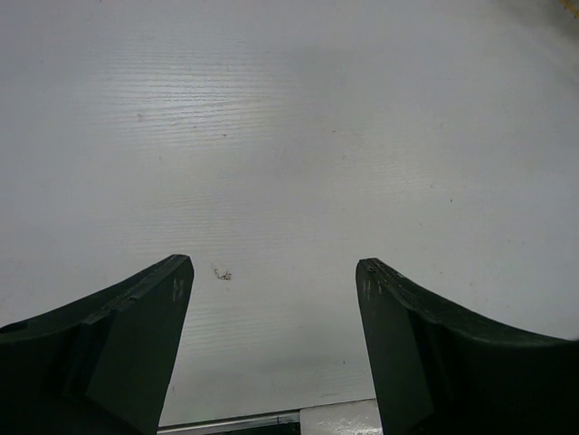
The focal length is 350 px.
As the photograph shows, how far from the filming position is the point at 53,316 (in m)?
0.08

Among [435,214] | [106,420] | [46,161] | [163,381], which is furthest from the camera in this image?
[435,214]

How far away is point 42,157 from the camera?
304 millimetres

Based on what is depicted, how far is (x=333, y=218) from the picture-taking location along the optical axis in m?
0.34

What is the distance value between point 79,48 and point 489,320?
0.36 m

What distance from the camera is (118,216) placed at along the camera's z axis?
0.31 m

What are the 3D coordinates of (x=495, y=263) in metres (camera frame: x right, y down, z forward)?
(0.214, 0.041, 0.358)

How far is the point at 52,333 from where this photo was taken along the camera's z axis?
0.06 m

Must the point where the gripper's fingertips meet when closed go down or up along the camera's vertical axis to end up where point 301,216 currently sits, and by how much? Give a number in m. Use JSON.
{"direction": "up", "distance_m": 0.024}

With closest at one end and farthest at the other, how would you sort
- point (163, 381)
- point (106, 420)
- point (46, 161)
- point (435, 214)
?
point (106, 420) → point (163, 381) → point (46, 161) → point (435, 214)

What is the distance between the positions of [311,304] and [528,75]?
1.037ft

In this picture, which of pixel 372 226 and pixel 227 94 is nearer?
pixel 227 94

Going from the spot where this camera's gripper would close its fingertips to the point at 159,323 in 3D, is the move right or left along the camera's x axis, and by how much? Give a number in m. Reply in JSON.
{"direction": "left", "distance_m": 0.034}

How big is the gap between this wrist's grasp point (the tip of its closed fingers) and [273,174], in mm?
189

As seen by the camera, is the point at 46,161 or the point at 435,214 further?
the point at 435,214

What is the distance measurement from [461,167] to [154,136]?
29.5cm

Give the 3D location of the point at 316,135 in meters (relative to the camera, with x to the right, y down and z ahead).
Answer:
(0.028, -0.082, 0.331)

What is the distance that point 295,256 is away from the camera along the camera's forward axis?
0.33m

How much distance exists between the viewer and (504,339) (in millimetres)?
66

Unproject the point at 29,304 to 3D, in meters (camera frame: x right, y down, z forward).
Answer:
(-0.227, 0.072, 0.309)

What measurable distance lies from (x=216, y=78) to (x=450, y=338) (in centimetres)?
30.7

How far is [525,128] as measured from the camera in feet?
1.17

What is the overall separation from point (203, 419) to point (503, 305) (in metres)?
0.32

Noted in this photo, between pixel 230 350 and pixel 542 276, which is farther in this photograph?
pixel 542 276

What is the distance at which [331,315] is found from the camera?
0.34 metres

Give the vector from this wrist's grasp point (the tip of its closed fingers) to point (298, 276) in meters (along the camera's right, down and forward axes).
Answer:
(0.017, 0.033, 0.186)

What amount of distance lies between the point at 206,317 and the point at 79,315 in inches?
10.13
